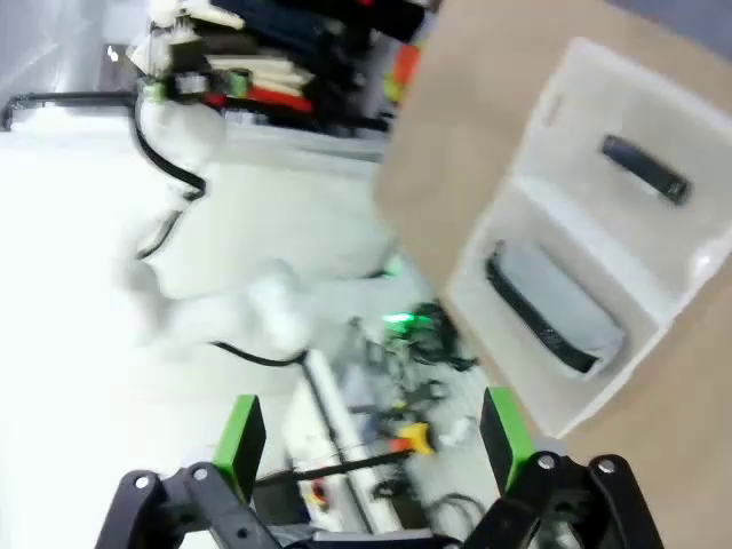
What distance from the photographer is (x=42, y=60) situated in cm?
217.6

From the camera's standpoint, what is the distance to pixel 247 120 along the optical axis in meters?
2.219

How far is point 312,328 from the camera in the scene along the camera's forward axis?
0.884 m

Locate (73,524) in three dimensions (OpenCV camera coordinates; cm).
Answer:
(-176.8, 146.1, 172.2)

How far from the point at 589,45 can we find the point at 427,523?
1120 mm

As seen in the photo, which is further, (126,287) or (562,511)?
(126,287)

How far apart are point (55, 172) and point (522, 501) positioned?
6.303 feet

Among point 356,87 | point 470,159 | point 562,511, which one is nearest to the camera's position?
point 562,511

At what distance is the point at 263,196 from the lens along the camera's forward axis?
1.912 meters

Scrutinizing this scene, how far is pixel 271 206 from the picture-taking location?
196.3cm

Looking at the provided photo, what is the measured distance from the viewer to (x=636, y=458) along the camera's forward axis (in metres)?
0.418

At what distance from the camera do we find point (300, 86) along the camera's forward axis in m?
1.752

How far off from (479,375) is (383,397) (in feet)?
1.281

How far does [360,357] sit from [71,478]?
2112 mm

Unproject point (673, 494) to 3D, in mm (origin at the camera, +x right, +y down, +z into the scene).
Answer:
(375, 262, 361)

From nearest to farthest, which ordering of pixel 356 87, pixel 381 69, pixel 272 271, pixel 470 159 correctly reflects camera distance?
pixel 470 159, pixel 272 271, pixel 381 69, pixel 356 87

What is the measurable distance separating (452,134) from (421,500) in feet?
3.038

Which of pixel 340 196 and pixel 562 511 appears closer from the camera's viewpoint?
pixel 562 511

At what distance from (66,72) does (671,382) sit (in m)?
4.390

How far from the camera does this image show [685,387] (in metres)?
0.371

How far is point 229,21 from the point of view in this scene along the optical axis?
1.316 meters

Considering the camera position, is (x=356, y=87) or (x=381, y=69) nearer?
(x=381, y=69)

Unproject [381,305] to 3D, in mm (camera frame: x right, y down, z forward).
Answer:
(33, 59, 1008)
